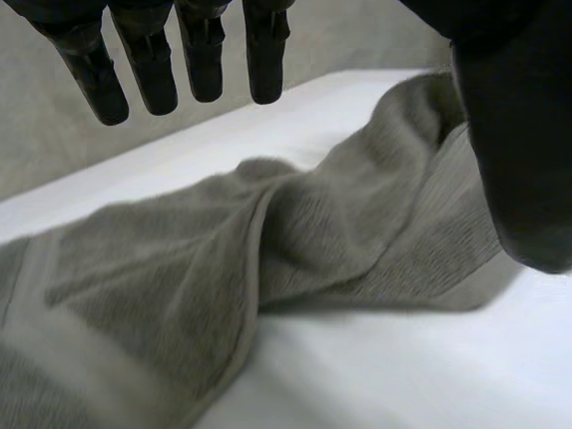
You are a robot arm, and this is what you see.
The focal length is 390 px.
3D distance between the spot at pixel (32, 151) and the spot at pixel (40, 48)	16.0 centimeters.
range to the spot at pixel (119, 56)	67.5 centimeters.
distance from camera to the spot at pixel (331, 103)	73.8 centimeters.
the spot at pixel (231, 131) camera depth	71.5 centimeters.
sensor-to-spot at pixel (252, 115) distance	77.6 centimeters.
